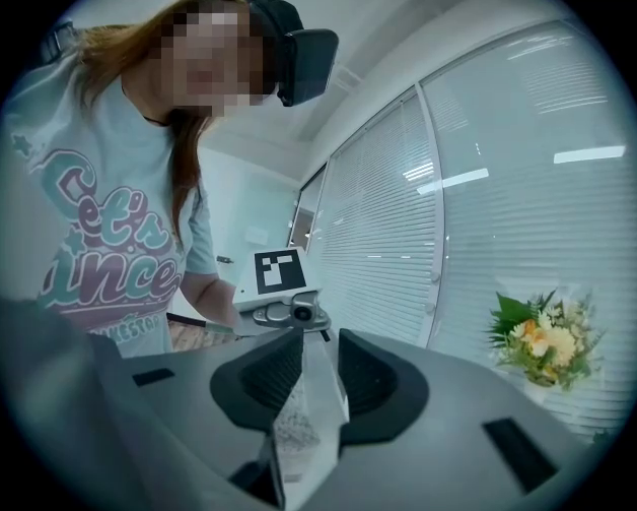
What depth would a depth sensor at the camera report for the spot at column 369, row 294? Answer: ~25.9 inches
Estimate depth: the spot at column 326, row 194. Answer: ~54.0 inches
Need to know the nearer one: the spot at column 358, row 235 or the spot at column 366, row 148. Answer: the spot at column 358, row 235
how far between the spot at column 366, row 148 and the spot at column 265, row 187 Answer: ~67.5 inches
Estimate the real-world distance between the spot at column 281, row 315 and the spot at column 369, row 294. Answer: ~23.2 inches
